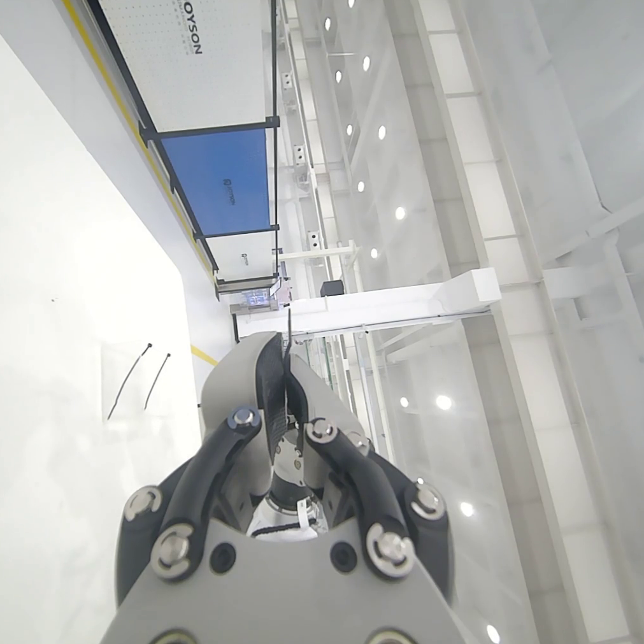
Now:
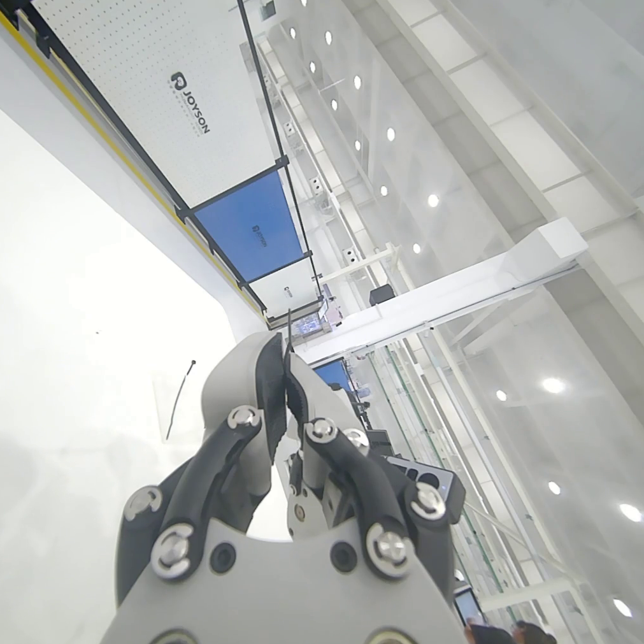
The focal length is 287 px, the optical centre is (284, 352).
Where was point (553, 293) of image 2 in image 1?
[465, 328]
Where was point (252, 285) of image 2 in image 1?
[209, 240]
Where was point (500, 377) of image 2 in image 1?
[407, 386]
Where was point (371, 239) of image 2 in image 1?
[337, 230]
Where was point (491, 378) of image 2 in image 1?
[400, 385]
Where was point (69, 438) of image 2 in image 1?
[14, 417]
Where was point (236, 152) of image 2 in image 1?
[227, 91]
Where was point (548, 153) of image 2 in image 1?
[501, 207]
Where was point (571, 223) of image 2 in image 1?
[496, 274]
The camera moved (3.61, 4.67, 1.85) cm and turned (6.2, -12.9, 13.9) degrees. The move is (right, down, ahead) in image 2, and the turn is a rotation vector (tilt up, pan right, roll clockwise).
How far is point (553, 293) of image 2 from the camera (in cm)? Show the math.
In image 1: (465, 328)
Lens distortion: small
Without the rotation = (465, 328) rotated by (-6.2, 12.9, -13.9) degrees = (558, 298)
Parallax in x = 558 − 553 = 5 px, too small to triangulate
Depth by eye ≈ 251.4 cm
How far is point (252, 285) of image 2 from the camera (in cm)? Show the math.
In image 1: (209, 240)
Lens distortion: small
Without the rotation = (209, 240) rotated by (-6.2, 12.9, -13.9) degrees = (257, 290)
Parallax in x = 257 − 252 = 5 px, too small to triangulate
Depth by eye ≈ 264.9 cm
